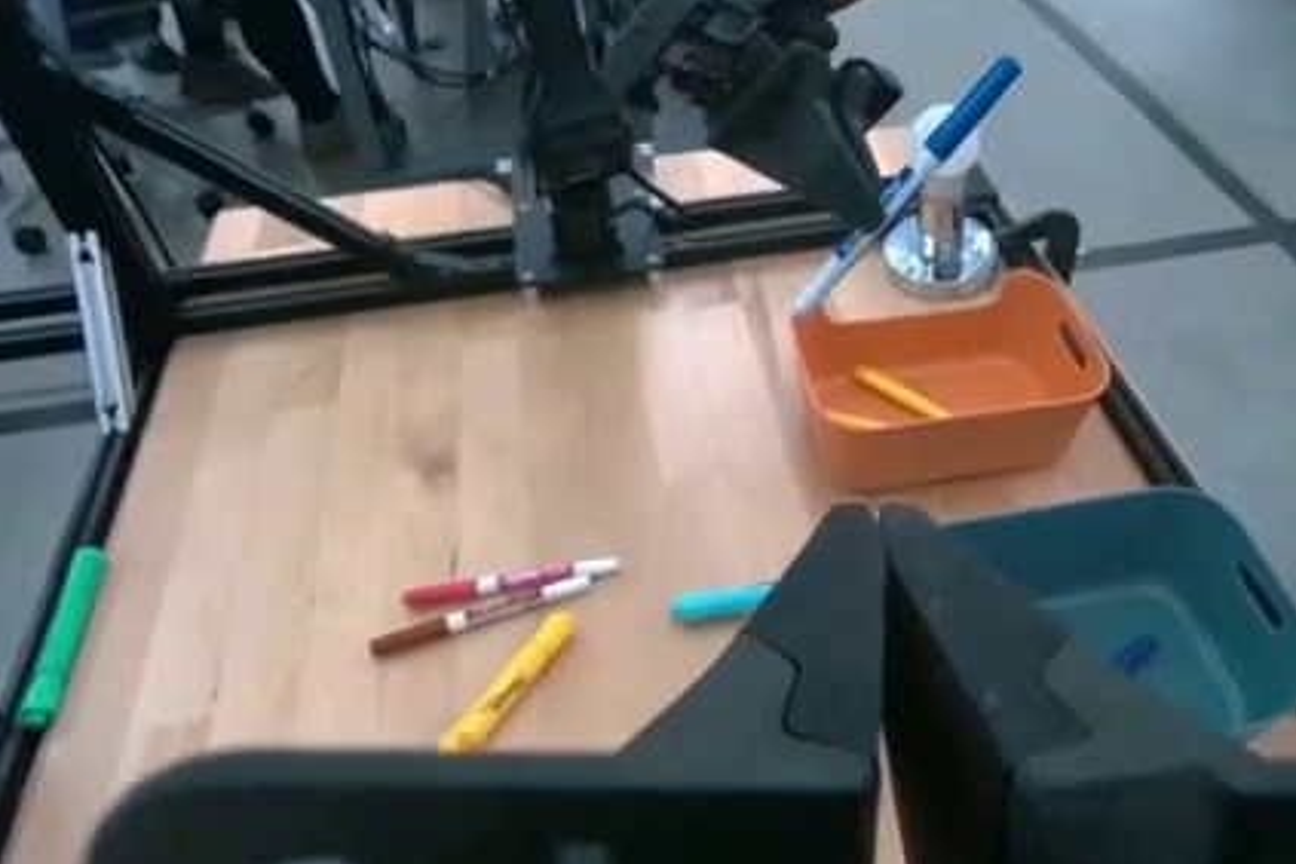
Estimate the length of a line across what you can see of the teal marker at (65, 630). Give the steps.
Real span: about 12.0 cm
Edges: (33, 727), (93, 546)
Apparent span = sqrt((93 - 33)^2 + (727 - 546)^2) = 191 px
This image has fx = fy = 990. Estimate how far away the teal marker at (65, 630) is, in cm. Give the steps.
Distance = focal length * real span / apparent span = 990 * 12.0 / 191 = 62.2 cm
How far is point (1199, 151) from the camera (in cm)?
259.8
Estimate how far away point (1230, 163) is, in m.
2.550
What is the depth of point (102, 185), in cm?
71.6
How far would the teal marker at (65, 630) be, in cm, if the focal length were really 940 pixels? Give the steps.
Distance = focal length * real span / apparent span = 940 * 12.0 / 191 = 59.1 cm
